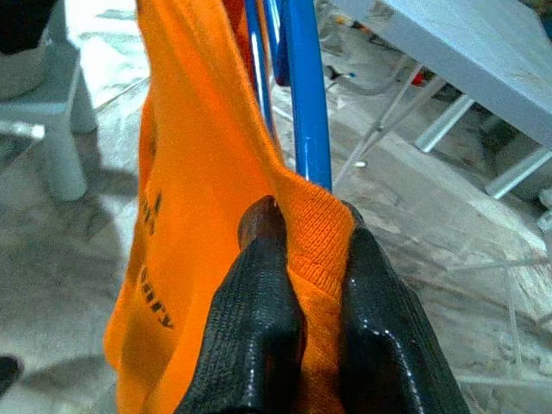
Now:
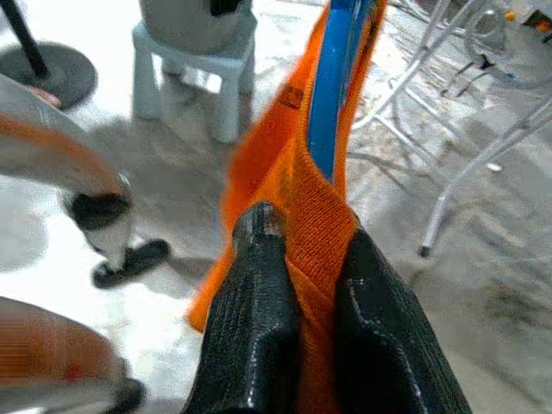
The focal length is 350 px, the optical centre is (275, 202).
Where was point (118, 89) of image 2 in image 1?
out of view
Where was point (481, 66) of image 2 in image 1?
[331, 77]
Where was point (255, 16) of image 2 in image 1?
[74, 44]
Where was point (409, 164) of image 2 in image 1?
hidden
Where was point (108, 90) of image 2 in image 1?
out of view
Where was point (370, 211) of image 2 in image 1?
hidden
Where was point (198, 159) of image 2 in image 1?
[38, 228]
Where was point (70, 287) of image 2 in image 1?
out of view
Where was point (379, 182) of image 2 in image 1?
hidden
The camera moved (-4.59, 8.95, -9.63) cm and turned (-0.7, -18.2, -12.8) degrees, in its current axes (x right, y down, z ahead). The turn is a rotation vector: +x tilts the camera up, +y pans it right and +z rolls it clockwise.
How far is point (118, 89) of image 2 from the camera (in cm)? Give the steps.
Match in image 1: out of view, so can't triangulate
Depth ≈ 113.9 cm
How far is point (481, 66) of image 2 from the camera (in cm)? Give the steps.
Match in image 1: (331, 77)
Lens distortion: small
Without the rotation = (331, 77) rotated by (0.7, 18.2, 12.8) degrees = (487, 87)
Disparity in y = 87 − 66 = 21 px
Pixels from centre = 87 − 202 = -115 px
Depth = (focal length × move down − pixels from centre × move ahead) / disparity = (350 × 8.95 − (-115) × (-9.63)) / 21 = (3132.5 − 1107.45) / 21 = 2025.05 / 21 = 96.4 cm
